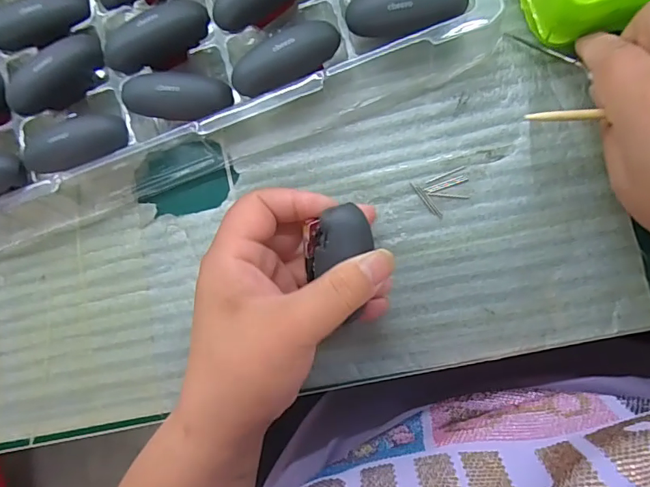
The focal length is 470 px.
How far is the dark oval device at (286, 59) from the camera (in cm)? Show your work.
Opposite edges: (231, 80), (340, 34)
True span ≈ 6.8 cm
Apparent span = √((340 - 231)² + (80 - 34)²) = 118 px
Distance from the camera = focal length × true span / apparent span = 470 × 6.8 / 118 = 27.1 cm
